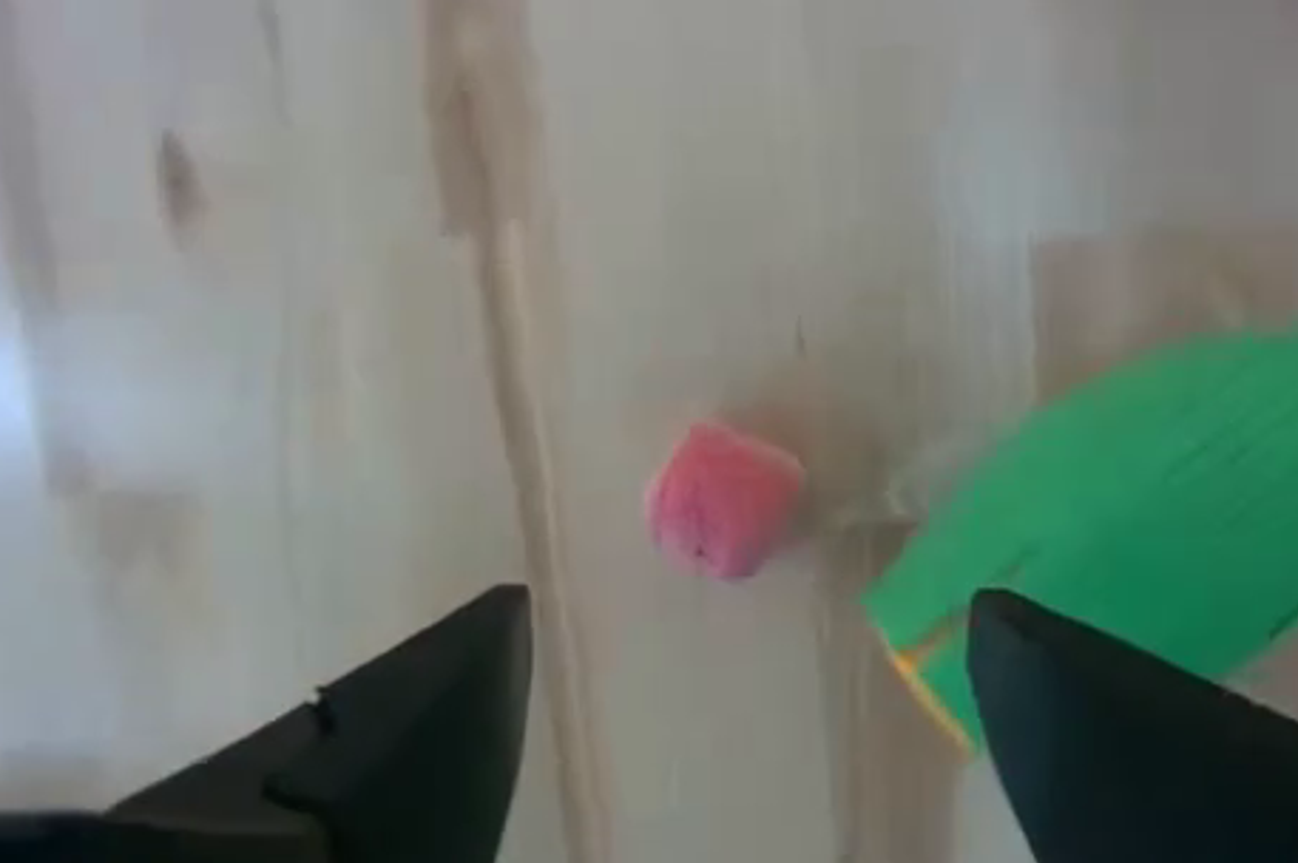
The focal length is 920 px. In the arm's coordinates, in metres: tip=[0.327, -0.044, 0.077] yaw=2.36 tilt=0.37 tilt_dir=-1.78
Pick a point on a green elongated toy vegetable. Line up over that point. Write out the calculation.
Green elongated toy vegetable: at (1177, 509)
Going straight down, the gripper lands at: (809, 533)
Error right in the picture ≈ 0.063 m
Error up in the picture ≈ 0.010 m
Picture right, in the arm's axes = (cos(yaw), sin(yaw)) = (cos(2.36), sin(2.36)) = (-0.710, 0.704)
Picture up, in the arm's axes = (-sin(yaw), cos(yaw)) = (-0.704, -0.710)
Move = error right × picture right + error up × picture up = 0.063 × (-0.710, 0.704) + 0.010 × (-0.704, -0.710) = (-0.052, 0.037) m
Target = tip + move = (0.327, -0.044) + (-0.052, 0.037) = (0.275, -0.007) m
Length of the move = √((-0.052)² + 0.037²) = 0.064 m
Lined up already (within 0.02 m)? 0.064 ≥ 0.02, so no
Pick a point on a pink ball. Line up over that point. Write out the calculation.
Pink ball: at (722, 498)
Going straight down, the gripper lands at: (809, 533)
Error right in the picture ≈ -0.016 m
Error up in the picture ≈ 0.010 m
Picture right, in the arm's axes = (cos(yaw), sin(yaw)) = (cos(2.36), sin(2.36)) = (-0.710, 0.704)
Picture up, in the arm's axes = (-sin(yaw), cos(yaw)) = (-0.704, -0.710)
Move = error right × picture right + error up × picture up = -0.016 × (-0.710, 0.704) + 0.010 × (-0.704, -0.710) = (0.004, -0.018) m
Target = tip + move = (0.327, -0.044) + (0.004, -0.018) = (0.331, -0.062) m
Length of the move = √(0.004² + (-0.018)²) = 0.018 m
Lined up already (within 0.02 m)? 0.018 < 0.02, so yes
